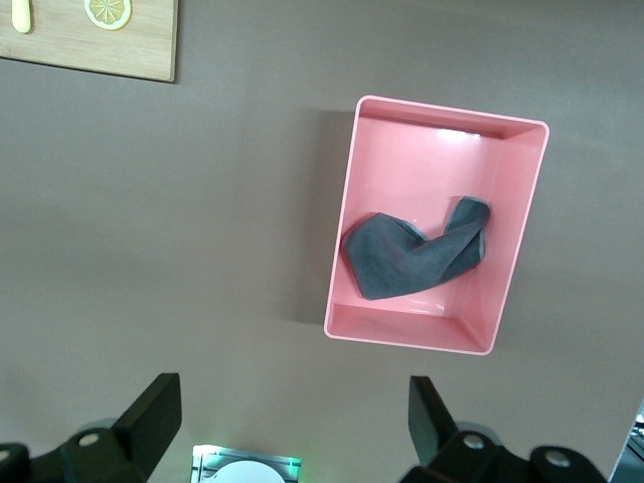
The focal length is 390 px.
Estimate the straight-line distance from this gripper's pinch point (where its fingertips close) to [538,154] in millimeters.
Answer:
466

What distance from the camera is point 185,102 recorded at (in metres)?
0.557

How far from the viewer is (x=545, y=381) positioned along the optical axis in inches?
26.34

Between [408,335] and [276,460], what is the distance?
363 mm

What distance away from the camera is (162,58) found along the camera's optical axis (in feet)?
1.744

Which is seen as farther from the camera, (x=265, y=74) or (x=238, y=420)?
(x=238, y=420)

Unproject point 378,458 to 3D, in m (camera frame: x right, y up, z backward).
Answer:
(0.099, -0.393, -0.705)

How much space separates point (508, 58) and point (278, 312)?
511 millimetres

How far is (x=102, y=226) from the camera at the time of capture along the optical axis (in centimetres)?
59.9

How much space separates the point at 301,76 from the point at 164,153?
23.0 cm

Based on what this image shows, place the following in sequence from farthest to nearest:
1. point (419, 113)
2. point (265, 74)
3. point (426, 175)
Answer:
point (426, 175) → point (265, 74) → point (419, 113)

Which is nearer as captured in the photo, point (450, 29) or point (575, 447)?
point (450, 29)

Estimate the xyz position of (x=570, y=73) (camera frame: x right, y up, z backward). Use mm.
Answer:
(351, 242, -552)

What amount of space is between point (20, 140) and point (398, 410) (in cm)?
73.8

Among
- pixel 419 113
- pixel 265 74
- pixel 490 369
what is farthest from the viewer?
pixel 490 369

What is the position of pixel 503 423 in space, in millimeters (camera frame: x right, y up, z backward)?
(319, -321, -688)

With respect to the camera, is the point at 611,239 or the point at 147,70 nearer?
the point at 147,70

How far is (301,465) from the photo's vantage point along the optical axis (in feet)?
2.322

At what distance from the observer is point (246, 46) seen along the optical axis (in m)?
0.541

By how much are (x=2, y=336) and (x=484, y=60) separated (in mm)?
871

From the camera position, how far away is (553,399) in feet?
2.223

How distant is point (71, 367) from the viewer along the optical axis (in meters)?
0.656

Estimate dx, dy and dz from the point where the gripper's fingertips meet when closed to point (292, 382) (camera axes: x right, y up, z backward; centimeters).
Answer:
(-4.4, -18.0, -50.3)

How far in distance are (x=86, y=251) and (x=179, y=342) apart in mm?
207

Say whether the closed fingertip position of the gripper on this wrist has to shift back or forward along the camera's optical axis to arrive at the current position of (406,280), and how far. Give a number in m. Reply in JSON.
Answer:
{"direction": "forward", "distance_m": 0.430}

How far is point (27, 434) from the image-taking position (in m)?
0.687

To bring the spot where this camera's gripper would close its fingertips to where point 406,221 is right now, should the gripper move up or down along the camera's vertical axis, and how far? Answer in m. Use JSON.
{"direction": "up", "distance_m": 0.093}
